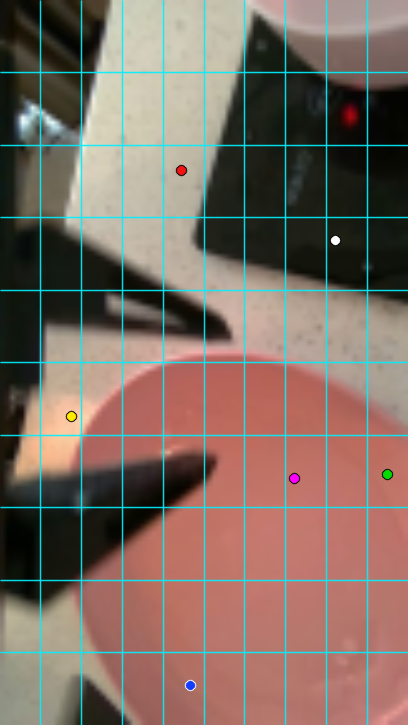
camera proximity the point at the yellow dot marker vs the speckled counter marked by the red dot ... The speckled counter marked by the red dot.
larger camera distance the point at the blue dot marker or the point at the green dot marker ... The point at the blue dot marker.
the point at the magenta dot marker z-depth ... 17.3 cm.
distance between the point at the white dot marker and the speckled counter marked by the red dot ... 9.1 cm.
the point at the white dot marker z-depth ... 15.4 cm.
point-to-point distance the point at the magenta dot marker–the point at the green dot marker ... 4.0 cm.
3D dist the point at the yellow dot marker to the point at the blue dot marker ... 16.9 cm.
